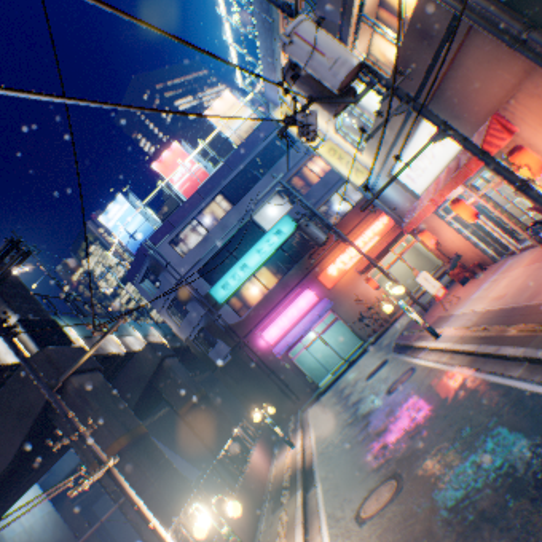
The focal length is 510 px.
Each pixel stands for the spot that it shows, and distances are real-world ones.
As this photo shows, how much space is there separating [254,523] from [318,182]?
24.6 metres

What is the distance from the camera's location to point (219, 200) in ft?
123

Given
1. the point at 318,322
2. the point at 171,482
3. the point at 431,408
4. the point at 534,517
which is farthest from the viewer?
the point at 318,322

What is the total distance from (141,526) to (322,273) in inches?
911

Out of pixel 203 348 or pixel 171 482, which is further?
pixel 203 348

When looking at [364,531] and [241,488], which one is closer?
[364,531]

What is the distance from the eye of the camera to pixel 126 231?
37.2 m

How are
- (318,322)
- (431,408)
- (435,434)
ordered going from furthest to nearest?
(318,322), (431,408), (435,434)

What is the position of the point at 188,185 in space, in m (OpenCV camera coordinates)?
(-6.63, -6.74, 39.05)

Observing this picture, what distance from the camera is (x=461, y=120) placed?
1573cm

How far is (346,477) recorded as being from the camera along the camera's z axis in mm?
14969

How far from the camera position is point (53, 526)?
26.6m

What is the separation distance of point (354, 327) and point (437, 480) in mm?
25609

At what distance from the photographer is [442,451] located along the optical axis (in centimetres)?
1130

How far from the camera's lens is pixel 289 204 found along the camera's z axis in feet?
123

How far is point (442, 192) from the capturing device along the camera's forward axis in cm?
1738

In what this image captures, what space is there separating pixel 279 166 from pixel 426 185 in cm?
1724

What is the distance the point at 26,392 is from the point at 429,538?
1377cm

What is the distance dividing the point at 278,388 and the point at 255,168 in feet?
51.4

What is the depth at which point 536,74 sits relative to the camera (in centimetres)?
1169

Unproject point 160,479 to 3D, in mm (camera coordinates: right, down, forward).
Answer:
(-3999, 7197, 17939)

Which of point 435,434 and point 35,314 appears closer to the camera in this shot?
point 435,434

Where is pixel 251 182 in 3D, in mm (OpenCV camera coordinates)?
(-1733, -6634, 37692)
